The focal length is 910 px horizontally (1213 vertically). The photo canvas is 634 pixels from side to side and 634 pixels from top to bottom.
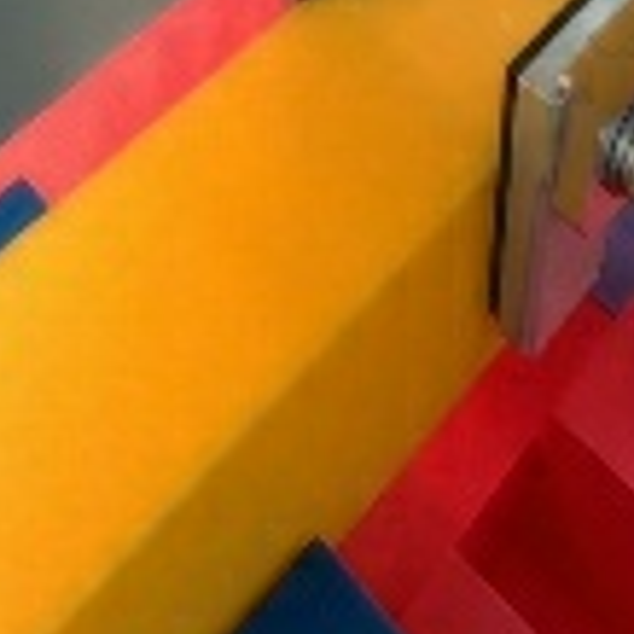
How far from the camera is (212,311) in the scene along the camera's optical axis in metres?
0.107

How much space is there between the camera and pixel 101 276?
110mm

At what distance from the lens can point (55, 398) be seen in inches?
4.01

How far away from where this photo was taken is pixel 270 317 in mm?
106

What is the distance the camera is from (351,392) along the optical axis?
0.114m

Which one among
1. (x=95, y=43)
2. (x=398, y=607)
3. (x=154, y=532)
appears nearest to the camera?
(x=154, y=532)

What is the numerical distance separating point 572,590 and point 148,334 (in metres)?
0.153

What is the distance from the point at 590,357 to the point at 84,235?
139 millimetres

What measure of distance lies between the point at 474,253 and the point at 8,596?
0.067m

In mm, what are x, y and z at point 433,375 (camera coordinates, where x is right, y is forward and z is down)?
(17, 131, 6)

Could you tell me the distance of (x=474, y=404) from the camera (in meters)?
0.210

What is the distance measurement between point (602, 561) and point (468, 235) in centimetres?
11.3

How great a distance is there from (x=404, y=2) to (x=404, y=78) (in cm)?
1.3

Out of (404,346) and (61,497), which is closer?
(61,497)

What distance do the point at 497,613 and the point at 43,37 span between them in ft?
0.775

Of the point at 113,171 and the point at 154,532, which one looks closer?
the point at 154,532

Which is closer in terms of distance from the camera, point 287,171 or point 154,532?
point 154,532

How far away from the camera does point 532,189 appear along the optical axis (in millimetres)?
113

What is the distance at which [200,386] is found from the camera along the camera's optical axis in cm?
10.2

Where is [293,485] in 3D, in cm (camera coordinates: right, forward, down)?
(-0.3, 11.4, 1.6)

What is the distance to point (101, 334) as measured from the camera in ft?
0.348

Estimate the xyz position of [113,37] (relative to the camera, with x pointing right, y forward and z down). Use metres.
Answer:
(-0.071, 0.332, -0.074)

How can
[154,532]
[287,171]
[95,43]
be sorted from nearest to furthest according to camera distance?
[154,532] < [287,171] < [95,43]
